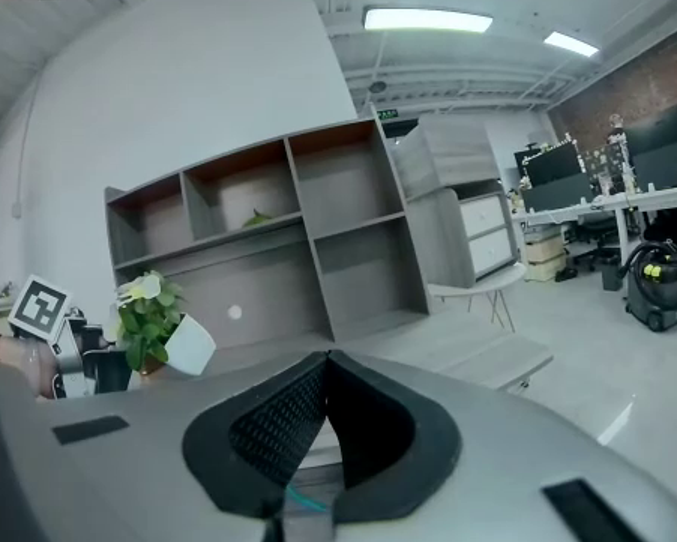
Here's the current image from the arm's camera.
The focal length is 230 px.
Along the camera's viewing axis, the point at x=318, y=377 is 10.3 centimetres out.
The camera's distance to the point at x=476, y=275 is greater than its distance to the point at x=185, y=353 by 58.2 centimetres.
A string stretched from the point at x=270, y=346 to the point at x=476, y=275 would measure 79.3 centimetres.
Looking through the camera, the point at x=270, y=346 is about 64.4 centimetres away.
